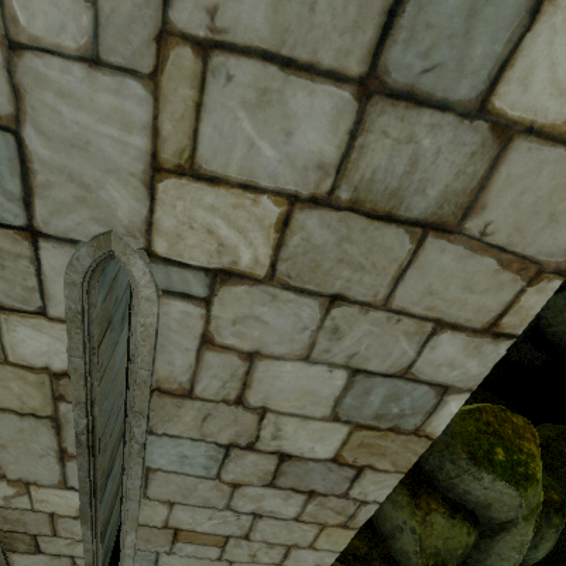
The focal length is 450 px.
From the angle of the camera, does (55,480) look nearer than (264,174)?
No

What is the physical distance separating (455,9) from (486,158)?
1.38ft

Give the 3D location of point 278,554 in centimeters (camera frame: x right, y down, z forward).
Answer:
(-3, 197, 304)

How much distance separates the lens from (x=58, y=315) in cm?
180

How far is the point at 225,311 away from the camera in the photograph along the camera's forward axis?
180 cm

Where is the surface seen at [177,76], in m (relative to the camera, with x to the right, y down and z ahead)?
(-0.30, -0.56, 1.34)

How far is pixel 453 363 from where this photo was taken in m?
1.96

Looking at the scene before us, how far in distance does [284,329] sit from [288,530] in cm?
176

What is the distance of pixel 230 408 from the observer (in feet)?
7.02

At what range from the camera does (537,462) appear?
872 cm

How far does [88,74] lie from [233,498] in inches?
91.3

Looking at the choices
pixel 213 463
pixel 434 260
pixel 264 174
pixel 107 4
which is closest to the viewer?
pixel 107 4

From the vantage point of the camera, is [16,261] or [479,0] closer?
[479,0]

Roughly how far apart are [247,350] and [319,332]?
0.32 m

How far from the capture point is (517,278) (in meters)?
1.71

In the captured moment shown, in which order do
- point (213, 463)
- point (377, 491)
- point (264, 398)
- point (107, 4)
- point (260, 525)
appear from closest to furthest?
point (107, 4), point (264, 398), point (213, 463), point (377, 491), point (260, 525)

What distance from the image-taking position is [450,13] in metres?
1.27

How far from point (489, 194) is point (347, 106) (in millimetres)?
546

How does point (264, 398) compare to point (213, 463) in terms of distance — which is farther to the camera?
point (213, 463)

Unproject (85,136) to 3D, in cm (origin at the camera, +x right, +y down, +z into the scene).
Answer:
(-60, -43, 143)

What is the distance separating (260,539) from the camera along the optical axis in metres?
2.92

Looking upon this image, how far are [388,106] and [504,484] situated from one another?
29.2ft

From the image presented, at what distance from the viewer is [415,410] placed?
2.13m
